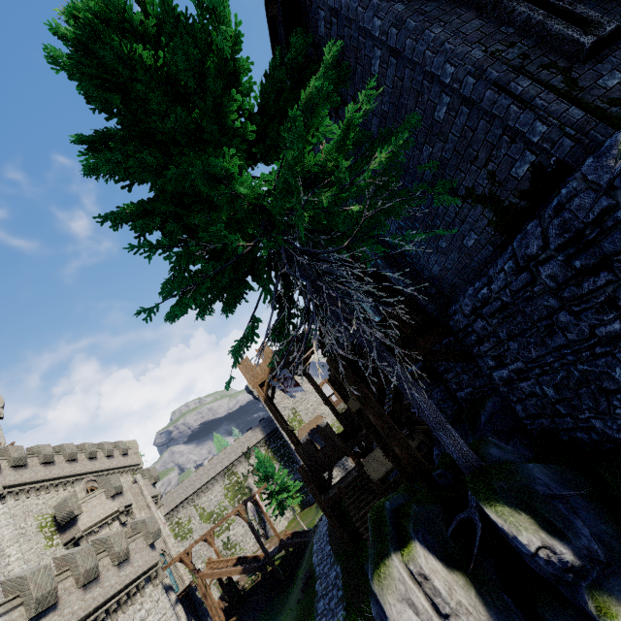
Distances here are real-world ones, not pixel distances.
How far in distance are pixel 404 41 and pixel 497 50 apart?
1.30m

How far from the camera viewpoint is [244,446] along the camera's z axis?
57.0m

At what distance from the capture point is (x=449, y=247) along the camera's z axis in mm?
6582

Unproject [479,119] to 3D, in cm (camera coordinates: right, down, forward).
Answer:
(241, -272, 443)

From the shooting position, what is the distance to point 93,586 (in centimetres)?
1789

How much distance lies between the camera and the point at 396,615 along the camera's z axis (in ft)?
12.6

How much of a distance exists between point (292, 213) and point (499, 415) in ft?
21.7

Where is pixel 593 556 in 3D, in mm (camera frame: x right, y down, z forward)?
(2959, 2573, 3248)

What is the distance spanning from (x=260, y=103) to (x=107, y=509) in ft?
121

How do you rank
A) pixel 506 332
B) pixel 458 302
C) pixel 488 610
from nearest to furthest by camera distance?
pixel 488 610 < pixel 506 332 < pixel 458 302

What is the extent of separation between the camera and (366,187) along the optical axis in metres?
6.07

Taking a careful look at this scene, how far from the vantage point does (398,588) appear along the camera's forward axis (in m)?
4.00

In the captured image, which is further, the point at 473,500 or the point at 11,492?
the point at 11,492

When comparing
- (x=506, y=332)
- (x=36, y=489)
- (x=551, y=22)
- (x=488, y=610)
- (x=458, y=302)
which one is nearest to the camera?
(x=488, y=610)

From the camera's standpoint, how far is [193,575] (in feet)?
90.0

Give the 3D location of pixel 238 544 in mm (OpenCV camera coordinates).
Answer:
(-12099, 39220, 51969)

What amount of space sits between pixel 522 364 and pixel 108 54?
817 cm

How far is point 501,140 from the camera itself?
435 cm

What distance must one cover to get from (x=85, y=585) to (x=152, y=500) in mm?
18513

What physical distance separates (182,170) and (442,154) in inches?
170

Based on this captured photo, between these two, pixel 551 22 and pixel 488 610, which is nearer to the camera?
pixel 488 610

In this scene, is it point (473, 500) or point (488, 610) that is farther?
point (473, 500)

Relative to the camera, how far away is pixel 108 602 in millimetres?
18172
